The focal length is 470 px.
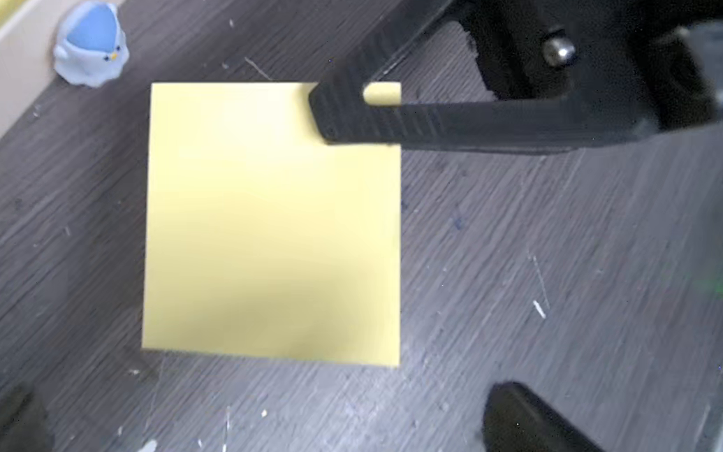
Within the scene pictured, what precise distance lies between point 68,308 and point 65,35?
0.094 metres

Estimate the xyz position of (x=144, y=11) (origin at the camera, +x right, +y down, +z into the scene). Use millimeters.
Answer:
(-99, -92, 189)

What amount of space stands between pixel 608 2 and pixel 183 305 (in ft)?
0.422

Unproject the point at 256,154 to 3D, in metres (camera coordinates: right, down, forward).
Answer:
(-0.031, -0.019, 0.132)

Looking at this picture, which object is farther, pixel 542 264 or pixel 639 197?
pixel 639 197

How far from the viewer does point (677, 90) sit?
114 mm

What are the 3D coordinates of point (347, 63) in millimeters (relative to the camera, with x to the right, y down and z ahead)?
(-4, -42, 126)

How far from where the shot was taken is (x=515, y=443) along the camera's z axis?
101mm

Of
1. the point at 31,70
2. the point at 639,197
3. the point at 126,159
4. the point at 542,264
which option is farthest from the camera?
the point at 639,197

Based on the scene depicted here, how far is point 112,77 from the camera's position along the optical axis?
0.548 feet

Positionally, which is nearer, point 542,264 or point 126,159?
point 126,159

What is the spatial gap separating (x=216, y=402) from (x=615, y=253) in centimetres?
21.9

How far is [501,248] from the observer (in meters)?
0.256

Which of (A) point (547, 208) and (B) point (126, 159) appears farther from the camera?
(A) point (547, 208)

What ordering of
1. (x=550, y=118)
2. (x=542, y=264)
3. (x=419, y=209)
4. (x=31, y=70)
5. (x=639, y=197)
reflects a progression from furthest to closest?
(x=639, y=197) > (x=542, y=264) > (x=419, y=209) > (x=31, y=70) > (x=550, y=118)

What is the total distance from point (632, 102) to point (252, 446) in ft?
0.528

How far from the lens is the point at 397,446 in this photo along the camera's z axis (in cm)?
21.5

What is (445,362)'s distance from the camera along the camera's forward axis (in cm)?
23.1

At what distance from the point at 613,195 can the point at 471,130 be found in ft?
0.659

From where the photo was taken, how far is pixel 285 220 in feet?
0.439

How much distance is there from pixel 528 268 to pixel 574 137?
0.147 metres

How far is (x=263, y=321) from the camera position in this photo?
0.441 feet

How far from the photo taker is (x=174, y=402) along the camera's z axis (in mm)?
175
